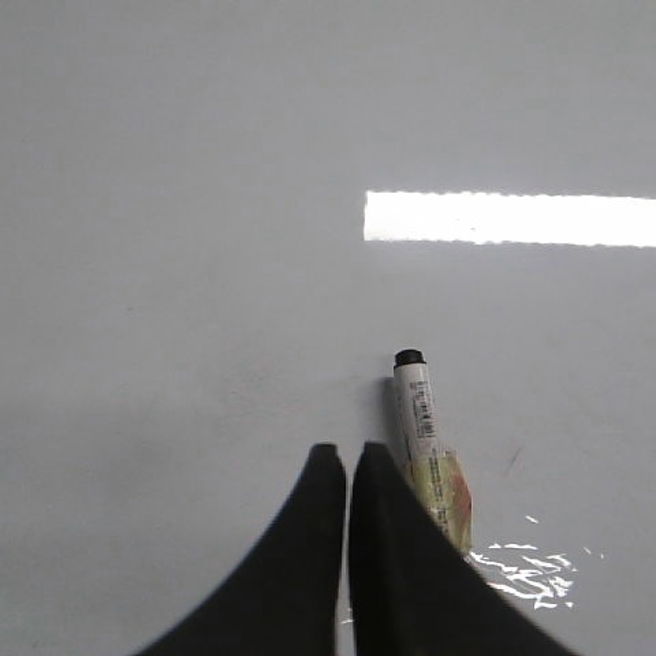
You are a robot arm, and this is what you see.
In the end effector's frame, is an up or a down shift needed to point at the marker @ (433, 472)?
down
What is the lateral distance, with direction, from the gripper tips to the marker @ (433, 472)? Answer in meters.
right 0.039 m
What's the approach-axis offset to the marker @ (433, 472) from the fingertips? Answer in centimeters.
approximately 15.3 cm
